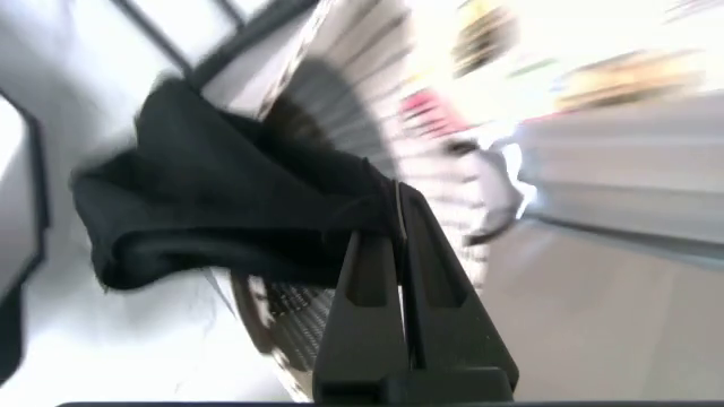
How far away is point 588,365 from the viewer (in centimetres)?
92.6

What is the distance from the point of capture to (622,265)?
103.7 cm

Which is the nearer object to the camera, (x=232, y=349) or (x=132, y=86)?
(x=132, y=86)

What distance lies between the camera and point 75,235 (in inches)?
23.67

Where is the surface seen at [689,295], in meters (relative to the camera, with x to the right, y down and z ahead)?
(0.834, 0.234, 0.917)

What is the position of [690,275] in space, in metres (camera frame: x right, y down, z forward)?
(0.860, 0.187, 0.942)

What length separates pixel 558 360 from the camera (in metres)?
0.967

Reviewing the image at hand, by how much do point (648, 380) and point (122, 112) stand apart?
1.245 m

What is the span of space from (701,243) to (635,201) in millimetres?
201

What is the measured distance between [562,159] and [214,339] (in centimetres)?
109.1

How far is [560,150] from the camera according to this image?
111.3 centimetres

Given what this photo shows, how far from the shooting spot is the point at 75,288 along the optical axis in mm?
613

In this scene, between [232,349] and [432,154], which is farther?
[232,349]

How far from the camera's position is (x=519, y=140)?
1178 millimetres

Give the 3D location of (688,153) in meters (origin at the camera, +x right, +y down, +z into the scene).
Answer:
(0.790, -0.120, 0.872)

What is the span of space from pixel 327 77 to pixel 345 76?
0.035m

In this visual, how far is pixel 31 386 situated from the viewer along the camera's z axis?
595 millimetres

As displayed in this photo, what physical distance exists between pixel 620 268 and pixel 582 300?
143 millimetres

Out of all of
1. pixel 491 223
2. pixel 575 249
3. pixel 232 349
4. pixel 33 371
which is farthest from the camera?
pixel 575 249

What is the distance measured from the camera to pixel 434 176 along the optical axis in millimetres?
518

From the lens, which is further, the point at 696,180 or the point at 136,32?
the point at 696,180

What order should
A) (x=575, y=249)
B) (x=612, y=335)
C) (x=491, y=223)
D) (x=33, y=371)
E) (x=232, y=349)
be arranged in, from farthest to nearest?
(x=575, y=249) > (x=612, y=335) > (x=232, y=349) > (x=33, y=371) > (x=491, y=223)

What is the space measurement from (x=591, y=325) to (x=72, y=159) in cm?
122.1
